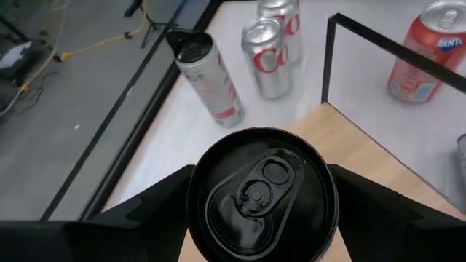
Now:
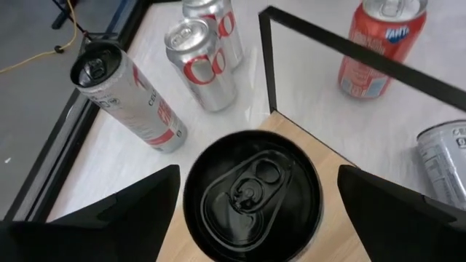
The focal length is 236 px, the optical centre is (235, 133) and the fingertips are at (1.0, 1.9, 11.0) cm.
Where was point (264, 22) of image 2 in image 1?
[330, 26]
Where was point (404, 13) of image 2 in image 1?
[459, 26]
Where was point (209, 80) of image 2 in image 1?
[272, 70]
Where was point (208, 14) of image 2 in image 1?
[279, 15]
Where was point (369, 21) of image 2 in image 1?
[424, 31]
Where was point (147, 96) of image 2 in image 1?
[223, 76]
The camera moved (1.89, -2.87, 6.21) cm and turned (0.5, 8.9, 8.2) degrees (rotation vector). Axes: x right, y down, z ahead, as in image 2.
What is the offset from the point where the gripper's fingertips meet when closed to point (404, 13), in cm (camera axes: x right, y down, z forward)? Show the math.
Same point in image 1: (459, 26)
Lens distortion: small
With the camera's turn undone = (459, 26) rotated by (-0.5, -8.9, -8.2) degrees = (383, 16)
Disparity in x = 383 - 404 = -21 px
Pixels from centre = 383 - 235 = 148 px
Depth = (focal length * move right - pixels from centre * move ahead) / disparity = (236 * 1.89 - 148 * 6.21) / (-21) = (446.04 - 919.08) / (-21) = -473.04 / (-21) = 22.5 cm
Right of the camera ~ 16.3 cm
Down from the camera ~ -11.6 cm
From the fingertips = (right, down, depth) - fingertips = (16.3, -11.6, 22.5) - (1.0, 1.9, 11.0) = (15.3, -13.5, 11.5) cm
If I closed now, would that point be between the fingertips? no
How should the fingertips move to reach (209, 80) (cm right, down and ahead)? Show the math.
Same point in image 1: (272, 70)
Lens distortion: small
With the camera's turn undone = (272, 70) rotated by (-0.5, -8.9, -8.2) degrees = (226, 71)
Disparity in x = 226 - 209 = 17 px
Pixels from centre = 226 - 235 = -9 px
Depth = (focal length * move right - pixels from centre * move ahead) / disparity = (236 * 1.89 - (-9) * 6.21) / 17 = (446.04 - (-55.89)) / 17 = 501.93 / 17 = 29.5 cm
Right of the camera = (x - centre x) * depth / focal length = (209 - 235) * 29.5 / 236 = -3.2 cm
Down from the camera = (y - centre y) * depth / focal length = (80 - 133) * 29.5 / 236 = -6.6 cm
From the fingertips = (right, down, depth) - fingertips = (-3.2, -6.6, 29.5) - (1.0, 1.9, 11.0) = (-4.2, -8.5, 18.5) cm
If I closed now, would that point be between the fingertips? no
